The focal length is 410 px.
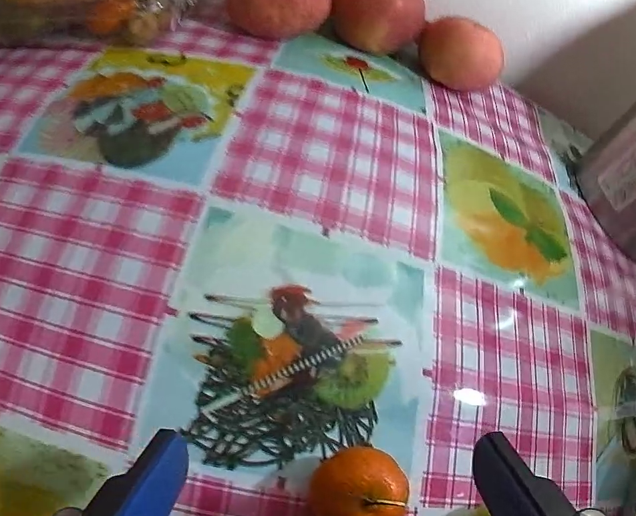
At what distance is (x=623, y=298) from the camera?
260mm

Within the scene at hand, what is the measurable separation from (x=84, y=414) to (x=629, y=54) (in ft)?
1.704

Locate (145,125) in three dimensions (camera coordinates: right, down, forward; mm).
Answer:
(-96, -78, 210)

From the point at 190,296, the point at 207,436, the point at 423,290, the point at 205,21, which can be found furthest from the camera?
the point at 205,21

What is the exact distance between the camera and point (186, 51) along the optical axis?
259 millimetres

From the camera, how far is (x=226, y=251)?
0.186 meters

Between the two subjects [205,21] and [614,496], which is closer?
[614,496]

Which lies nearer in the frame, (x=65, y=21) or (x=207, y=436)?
(x=207, y=436)

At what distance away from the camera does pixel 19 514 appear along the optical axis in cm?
10.4

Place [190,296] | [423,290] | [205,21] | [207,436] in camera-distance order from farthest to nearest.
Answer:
[205,21], [423,290], [190,296], [207,436]

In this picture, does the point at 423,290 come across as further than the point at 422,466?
Yes

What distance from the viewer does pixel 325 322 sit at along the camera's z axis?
0.598ft

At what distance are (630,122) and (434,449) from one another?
1.031ft

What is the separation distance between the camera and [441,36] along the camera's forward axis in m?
0.289

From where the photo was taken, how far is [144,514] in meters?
0.077

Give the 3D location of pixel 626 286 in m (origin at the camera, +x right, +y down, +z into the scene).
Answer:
(0.255, 0.013, 0.270)

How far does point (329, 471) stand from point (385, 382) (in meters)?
0.056

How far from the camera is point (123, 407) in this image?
14.1 centimetres

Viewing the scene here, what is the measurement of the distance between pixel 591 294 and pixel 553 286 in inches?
1.71

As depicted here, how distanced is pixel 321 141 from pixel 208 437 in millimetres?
171

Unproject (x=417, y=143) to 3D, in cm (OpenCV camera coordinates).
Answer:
(6.5, -7.7, 26.1)

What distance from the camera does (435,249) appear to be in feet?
0.724

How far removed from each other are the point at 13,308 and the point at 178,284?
8.0 centimetres
